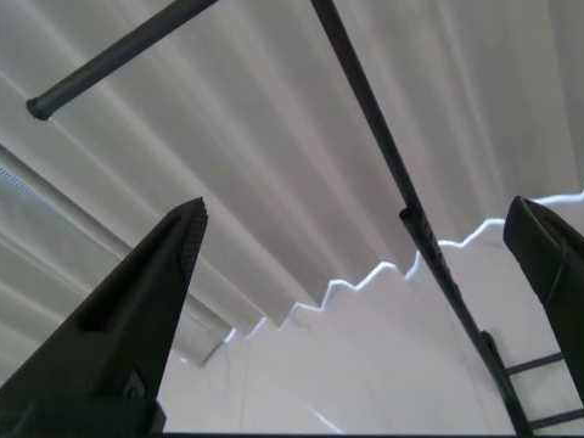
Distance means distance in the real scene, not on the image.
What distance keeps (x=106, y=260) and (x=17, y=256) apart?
0.293 meters

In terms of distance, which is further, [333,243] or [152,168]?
[333,243]

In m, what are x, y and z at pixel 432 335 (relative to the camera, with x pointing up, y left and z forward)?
(-0.361, -0.438, 1.195)

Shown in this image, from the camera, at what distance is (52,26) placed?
0.929 m

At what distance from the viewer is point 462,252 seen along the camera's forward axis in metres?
1.333

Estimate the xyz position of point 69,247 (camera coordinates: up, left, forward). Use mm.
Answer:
(-94, 723, 1357)

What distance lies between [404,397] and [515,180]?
0.749 meters

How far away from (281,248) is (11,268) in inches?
36.76

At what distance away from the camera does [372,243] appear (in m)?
1.379

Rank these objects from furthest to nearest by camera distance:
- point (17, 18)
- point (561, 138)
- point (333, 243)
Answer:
point (333, 243), point (561, 138), point (17, 18)

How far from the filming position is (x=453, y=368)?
1096 millimetres

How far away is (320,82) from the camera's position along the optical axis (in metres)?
1.030

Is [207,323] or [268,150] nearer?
[268,150]

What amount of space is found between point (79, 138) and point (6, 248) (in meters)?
0.588

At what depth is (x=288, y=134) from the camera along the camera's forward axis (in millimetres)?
1112

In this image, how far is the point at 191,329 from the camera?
1.603 meters

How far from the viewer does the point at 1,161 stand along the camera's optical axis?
1.159 meters

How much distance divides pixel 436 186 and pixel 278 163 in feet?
1.675

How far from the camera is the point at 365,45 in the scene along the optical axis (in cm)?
97.0

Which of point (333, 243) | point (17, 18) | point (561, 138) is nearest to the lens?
point (17, 18)

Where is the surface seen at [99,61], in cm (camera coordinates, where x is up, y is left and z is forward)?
(19.8, 24.0, 51.5)

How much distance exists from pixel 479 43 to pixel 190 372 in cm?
155.8

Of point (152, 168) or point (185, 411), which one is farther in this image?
point (185, 411)
